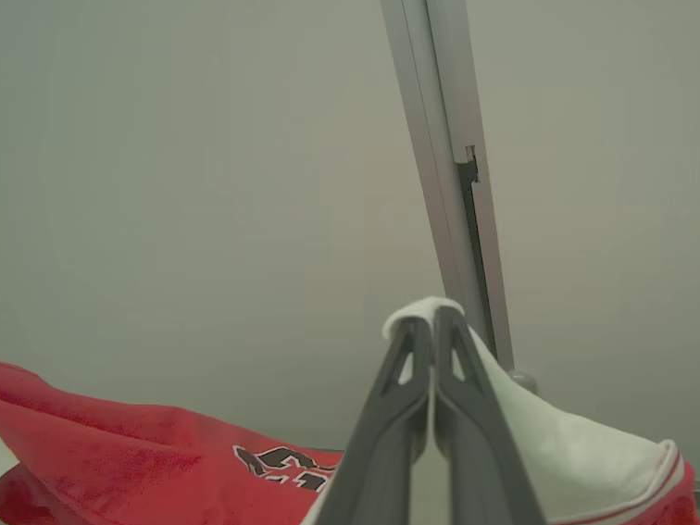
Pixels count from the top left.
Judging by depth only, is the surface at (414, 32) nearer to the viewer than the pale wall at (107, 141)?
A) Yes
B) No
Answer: A)
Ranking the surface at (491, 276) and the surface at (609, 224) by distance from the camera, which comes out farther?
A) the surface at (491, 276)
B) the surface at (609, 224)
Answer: A)
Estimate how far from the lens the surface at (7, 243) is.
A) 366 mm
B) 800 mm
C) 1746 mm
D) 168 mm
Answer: B)
